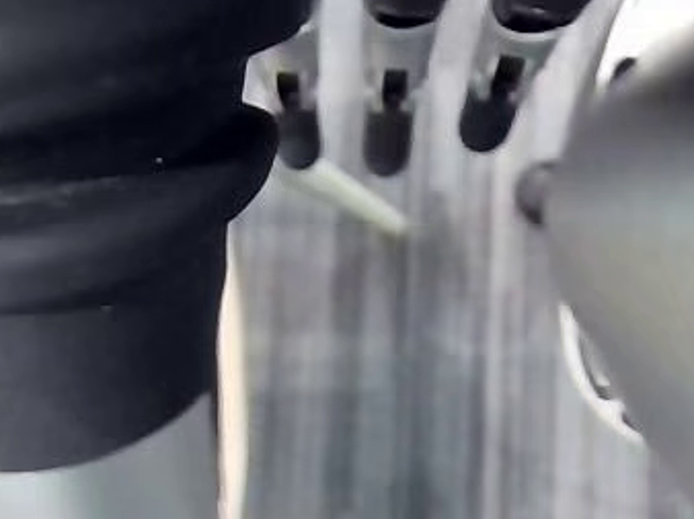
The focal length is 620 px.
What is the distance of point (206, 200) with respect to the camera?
6.2cm

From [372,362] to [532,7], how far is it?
1.742 ft

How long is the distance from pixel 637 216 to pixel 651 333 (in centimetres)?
1.8

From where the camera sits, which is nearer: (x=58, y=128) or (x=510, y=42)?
(x=58, y=128)

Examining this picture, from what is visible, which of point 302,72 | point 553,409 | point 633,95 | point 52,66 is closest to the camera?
point 52,66

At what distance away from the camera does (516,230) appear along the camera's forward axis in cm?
57.8

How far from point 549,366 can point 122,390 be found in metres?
0.539

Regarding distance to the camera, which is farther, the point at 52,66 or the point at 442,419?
the point at 442,419

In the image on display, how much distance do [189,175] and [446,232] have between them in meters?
0.558

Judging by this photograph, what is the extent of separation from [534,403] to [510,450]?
4.8 cm

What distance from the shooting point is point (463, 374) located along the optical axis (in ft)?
1.930

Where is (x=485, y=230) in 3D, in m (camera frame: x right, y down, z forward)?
(0.133, -0.028, 0.591)

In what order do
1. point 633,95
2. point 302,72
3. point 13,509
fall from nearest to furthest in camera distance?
point 13,509 < point 633,95 < point 302,72

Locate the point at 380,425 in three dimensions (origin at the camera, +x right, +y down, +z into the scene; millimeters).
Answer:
(33, 161, 616)

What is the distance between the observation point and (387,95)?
0.171m

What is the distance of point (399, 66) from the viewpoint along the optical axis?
0.156 meters

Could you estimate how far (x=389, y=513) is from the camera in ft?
1.986

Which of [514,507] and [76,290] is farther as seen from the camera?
[514,507]

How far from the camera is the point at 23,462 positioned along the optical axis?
0.066 meters

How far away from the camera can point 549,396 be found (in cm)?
55.6

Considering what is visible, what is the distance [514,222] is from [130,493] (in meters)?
0.545

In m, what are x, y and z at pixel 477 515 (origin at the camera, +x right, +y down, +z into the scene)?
(0.118, 0.231, 0.572)

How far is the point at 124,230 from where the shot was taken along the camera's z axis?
2.30 inches
